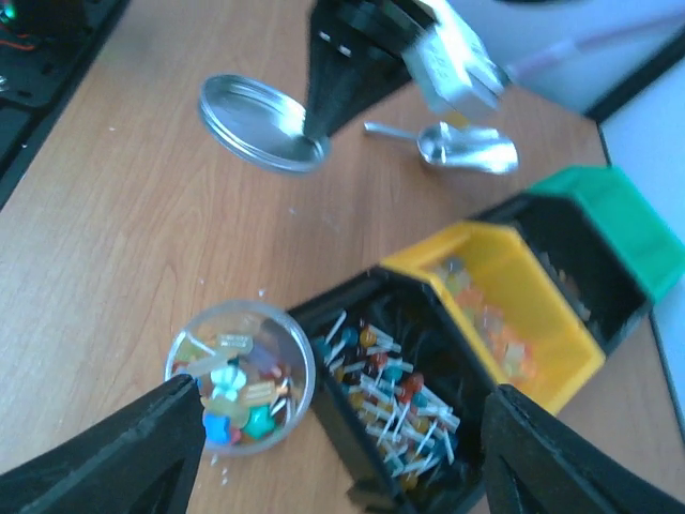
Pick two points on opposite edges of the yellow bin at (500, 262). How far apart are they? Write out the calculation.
Actual size: about 18.2 cm
Opposite edges: (435, 235), (582, 384)
Size in the image = sqrt((582 - 435)^2 + (384 - 235)^2) = 209 px
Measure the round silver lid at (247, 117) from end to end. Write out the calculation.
Actual size: about 8.6 cm
Opposite edges: (200, 94), (326, 157)
Size in the image = sqrt((326 - 200)^2 + (157 - 94)^2) = 141 px
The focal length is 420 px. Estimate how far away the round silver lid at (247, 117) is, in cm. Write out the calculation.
Distance = focal length * actual size / size in the image = 420 * 8.6 / 141 = 25.6 cm
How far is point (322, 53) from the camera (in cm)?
26.2
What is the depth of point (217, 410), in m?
0.276
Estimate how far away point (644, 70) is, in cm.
67.5
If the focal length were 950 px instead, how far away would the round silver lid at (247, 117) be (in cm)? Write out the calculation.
Distance = focal length * actual size / size in the image = 950 * 8.6 / 141 = 57.9 cm
